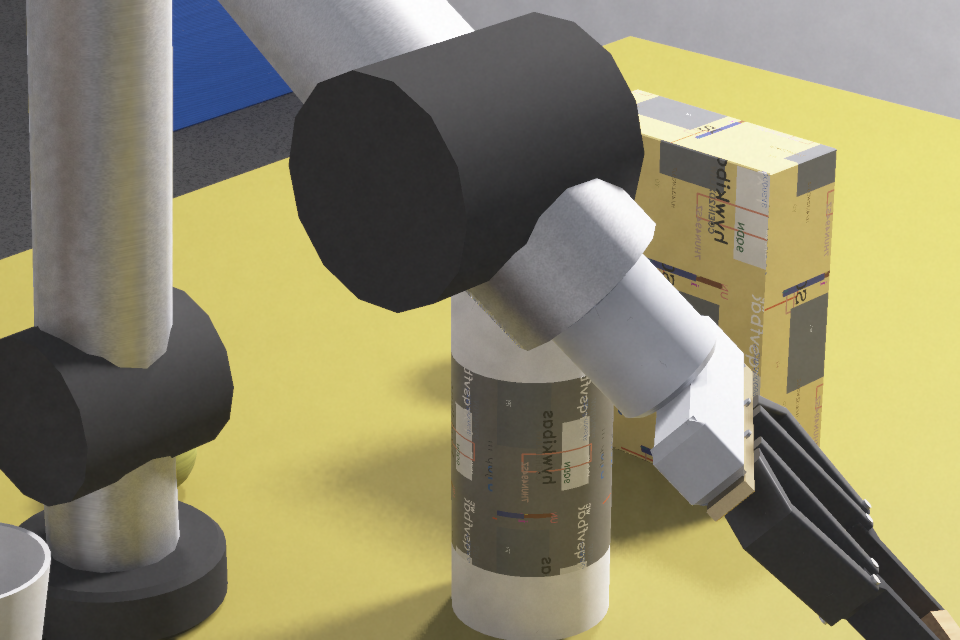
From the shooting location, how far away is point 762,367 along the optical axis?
5.138 ft

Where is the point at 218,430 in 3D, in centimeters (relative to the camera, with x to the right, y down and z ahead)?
(-14.4, 6.1, 147.1)

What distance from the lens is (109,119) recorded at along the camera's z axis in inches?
52.90

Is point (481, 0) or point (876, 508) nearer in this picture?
point (876, 508)

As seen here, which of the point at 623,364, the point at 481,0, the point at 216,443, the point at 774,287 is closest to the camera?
the point at 623,364

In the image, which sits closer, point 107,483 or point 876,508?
point 107,483

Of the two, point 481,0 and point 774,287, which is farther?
point 481,0

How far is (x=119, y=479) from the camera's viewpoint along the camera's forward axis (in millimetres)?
1432

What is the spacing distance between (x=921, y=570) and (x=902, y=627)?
1.522 feet

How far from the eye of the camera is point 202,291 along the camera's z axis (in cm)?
190.8

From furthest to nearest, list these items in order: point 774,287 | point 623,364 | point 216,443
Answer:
point 216,443, point 774,287, point 623,364

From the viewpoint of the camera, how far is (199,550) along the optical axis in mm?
1477

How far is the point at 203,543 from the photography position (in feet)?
4.869

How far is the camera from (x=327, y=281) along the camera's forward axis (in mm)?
1925

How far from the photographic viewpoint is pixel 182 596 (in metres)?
1.449

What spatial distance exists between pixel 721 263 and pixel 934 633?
50.3 cm

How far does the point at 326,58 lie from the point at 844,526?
0.944 feet

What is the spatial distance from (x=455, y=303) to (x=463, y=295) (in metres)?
0.013

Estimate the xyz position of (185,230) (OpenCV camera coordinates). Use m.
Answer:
(-0.223, -0.068, 2.017)

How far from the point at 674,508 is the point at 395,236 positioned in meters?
0.622

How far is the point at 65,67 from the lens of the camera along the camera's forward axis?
133.3cm

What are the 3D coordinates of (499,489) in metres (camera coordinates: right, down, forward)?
(0.010, 0.090, 1.422)

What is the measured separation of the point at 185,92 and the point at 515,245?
3274 mm
